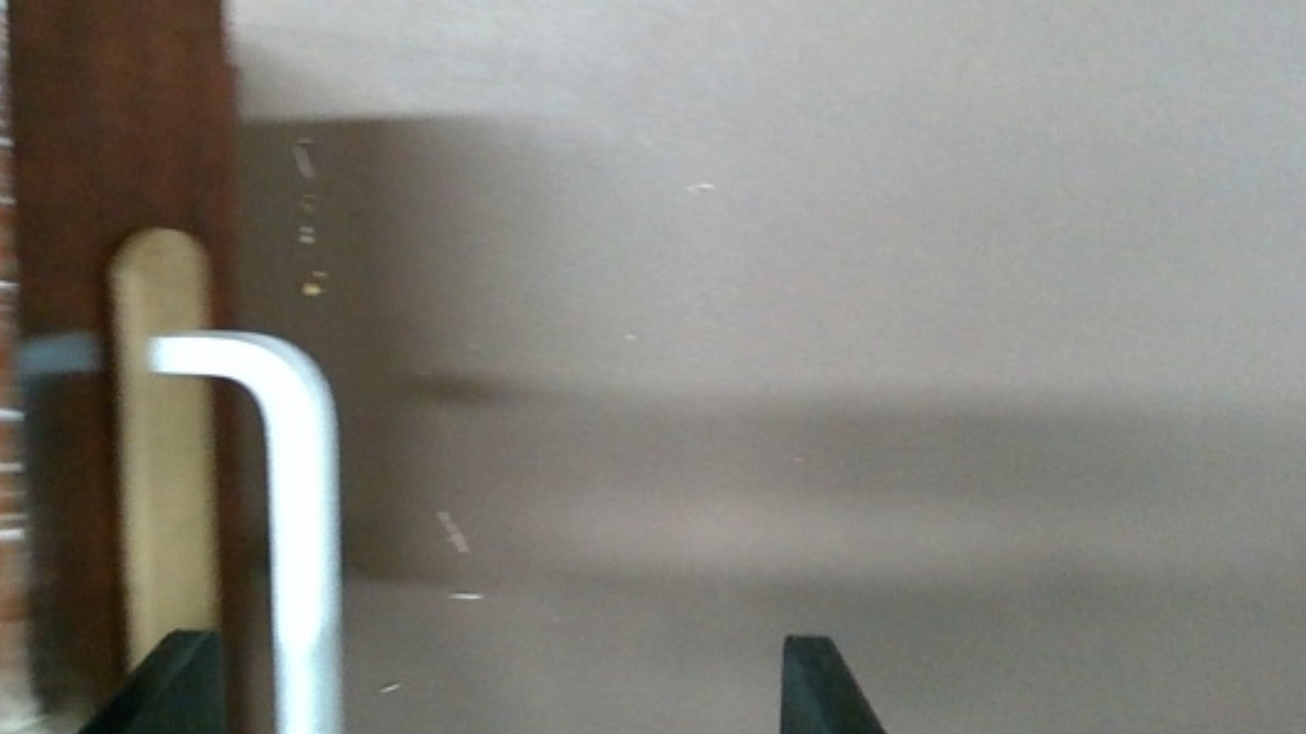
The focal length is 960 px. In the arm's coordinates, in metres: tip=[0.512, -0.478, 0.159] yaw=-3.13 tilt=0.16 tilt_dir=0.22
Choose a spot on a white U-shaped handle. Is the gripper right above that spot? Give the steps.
White U-shaped handle: pixel (287, 383)
Going straight down, the gripper lands at: (613, 416)
Gap right in the image ≈ -0.042 m
Gap up in the image ≈ 0.044 m
Image right, in the arm's axes = (cos(yaw), sin(yaw)) = (cos(-3.13), sin(-3.13)) = (-1.000, -0.012)
Image up, in the arm's axes = (-sin(yaw), cos(yaw)) = (0.012, -1.000)
Move = gap right × image right + gap up × image up = -0.042 × (-1.000, -0.012) + 0.044 × (0.012, -1.000) = (0.043, -0.043) m
Target = tip + move = (0.512, -0.478) + (0.043, -0.043) = (0.555, -0.521) m
Distance to move = √(0.043² + (-0.043)²) = 0.061 m
Lined up (within 0.02 m)? 0.061 ≥ 0.02, so no
